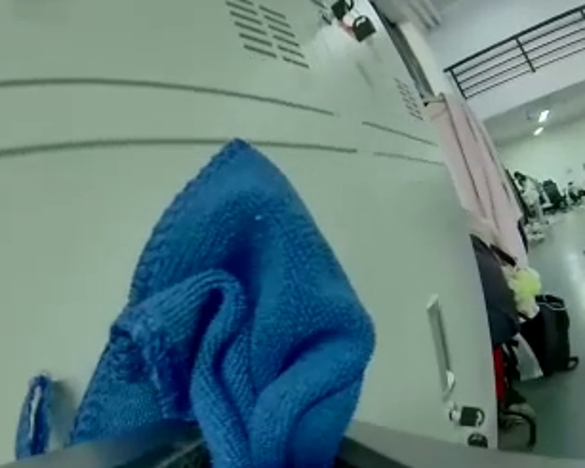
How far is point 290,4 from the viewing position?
240mm

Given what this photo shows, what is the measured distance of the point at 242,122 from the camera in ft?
0.484

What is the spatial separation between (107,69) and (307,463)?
15.9 cm

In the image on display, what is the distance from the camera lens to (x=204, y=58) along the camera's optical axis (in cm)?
14.3

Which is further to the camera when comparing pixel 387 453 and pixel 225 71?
pixel 225 71

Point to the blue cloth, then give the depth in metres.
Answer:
[237,299], 0.075 metres

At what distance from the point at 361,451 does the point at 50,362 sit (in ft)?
0.300

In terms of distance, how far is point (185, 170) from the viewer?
11.5 cm

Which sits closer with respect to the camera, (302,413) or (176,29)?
(302,413)

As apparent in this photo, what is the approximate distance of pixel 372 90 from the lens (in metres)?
0.303

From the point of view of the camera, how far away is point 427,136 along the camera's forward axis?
0.418m

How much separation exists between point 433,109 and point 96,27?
4.118ft

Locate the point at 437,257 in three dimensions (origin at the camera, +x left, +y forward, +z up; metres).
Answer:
(-0.158, 0.303, -0.023)

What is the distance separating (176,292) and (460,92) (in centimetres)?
582.7

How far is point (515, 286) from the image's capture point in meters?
0.819

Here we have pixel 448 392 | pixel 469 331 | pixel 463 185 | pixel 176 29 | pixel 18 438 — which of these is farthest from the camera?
pixel 463 185

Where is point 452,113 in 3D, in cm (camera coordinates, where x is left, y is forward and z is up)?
(-62.9, 105.4, 48.0)

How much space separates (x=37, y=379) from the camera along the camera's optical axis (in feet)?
0.186
